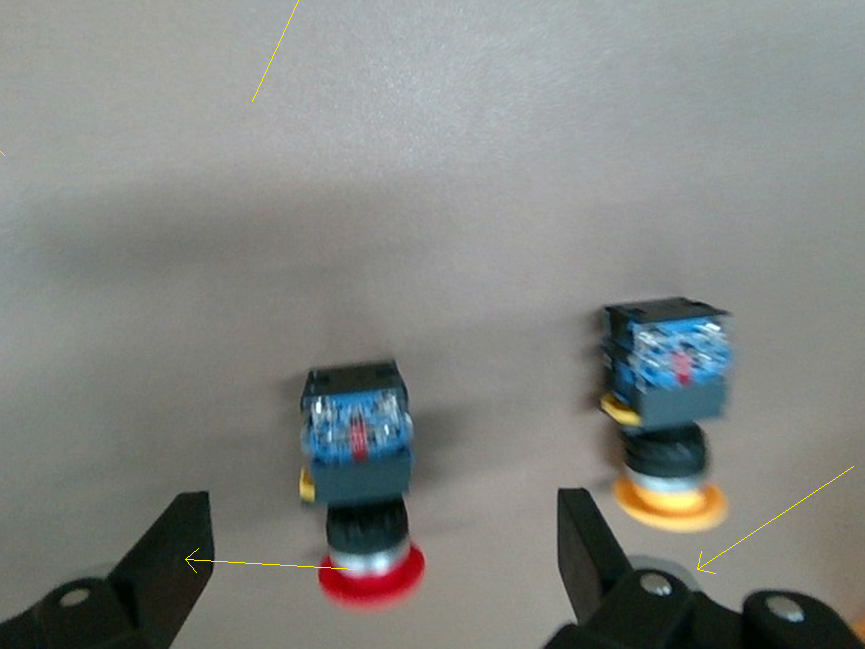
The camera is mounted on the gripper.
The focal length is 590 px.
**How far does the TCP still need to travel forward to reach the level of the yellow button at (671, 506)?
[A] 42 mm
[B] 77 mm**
A

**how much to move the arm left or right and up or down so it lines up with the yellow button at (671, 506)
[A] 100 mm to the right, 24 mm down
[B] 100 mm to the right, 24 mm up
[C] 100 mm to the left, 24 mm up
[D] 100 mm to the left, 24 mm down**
A

